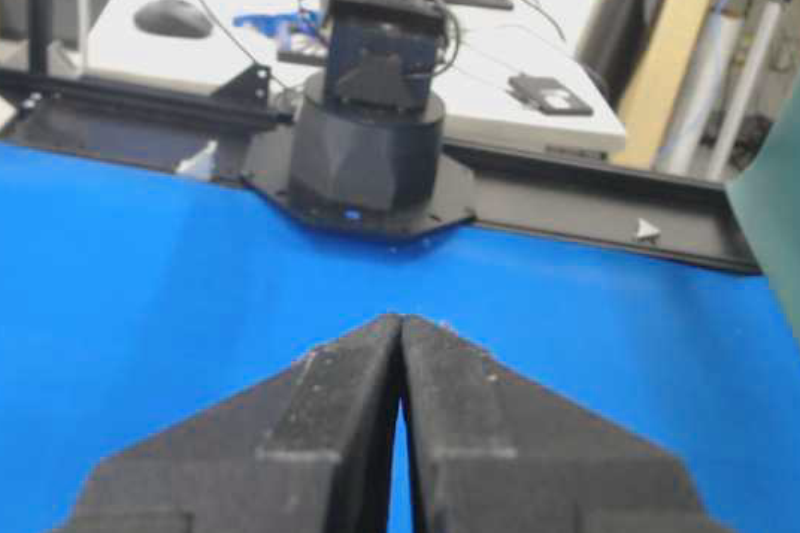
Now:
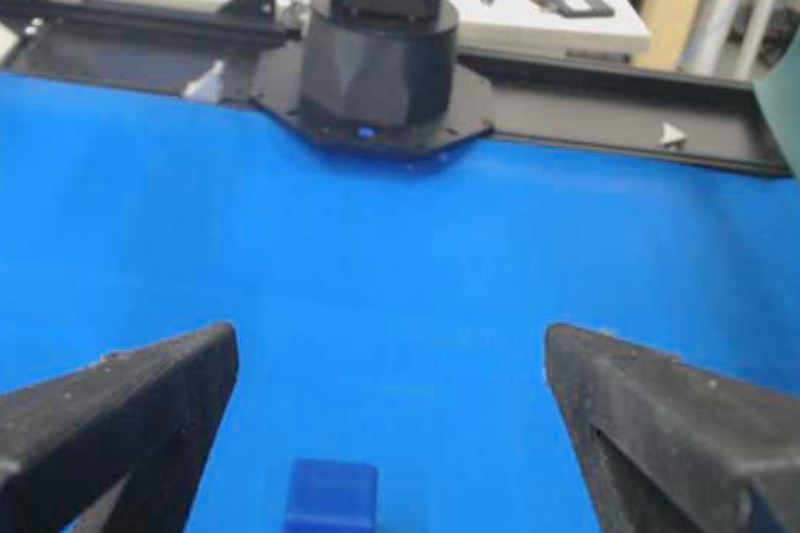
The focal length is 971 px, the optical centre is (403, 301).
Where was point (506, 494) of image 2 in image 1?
out of view
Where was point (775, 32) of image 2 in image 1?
[746, 136]
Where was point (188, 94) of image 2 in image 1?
[181, 172]
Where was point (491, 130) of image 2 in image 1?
[473, 218]
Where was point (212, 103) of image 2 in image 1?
[204, 181]
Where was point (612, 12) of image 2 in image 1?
[590, 111]
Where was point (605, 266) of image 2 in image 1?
[580, 353]
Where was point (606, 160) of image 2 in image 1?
[583, 251]
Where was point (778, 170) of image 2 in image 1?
[749, 268]
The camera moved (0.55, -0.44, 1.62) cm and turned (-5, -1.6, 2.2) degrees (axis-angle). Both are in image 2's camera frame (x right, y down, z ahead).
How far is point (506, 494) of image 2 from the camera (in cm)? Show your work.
Same point in image 1: out of view, so can't triangulate
Estimated depth ≈ 51.2 cm
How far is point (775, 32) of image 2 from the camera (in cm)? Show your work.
Same point in image 1: (746, 136)
Lens distortion: small
Without the rotation = (746, 136) rotated by (5, 1.6, -2.2) degrees = (775, 31)
Disparity in y = 31 - 32 = -1 px, too small to triangulate
Estimated depth ≈ 290.5 cm
